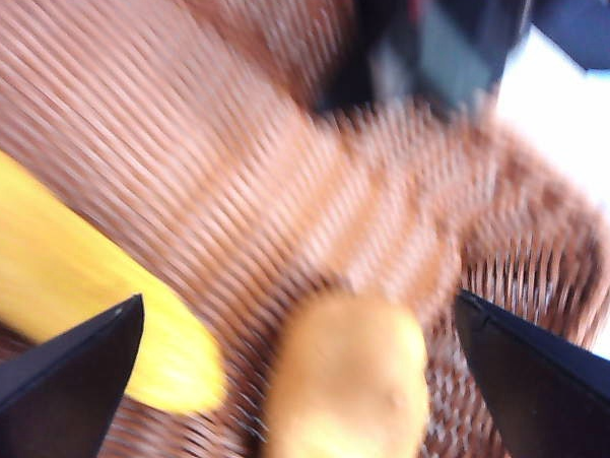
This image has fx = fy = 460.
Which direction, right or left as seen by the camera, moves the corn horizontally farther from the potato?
left

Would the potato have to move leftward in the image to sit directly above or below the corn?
yes

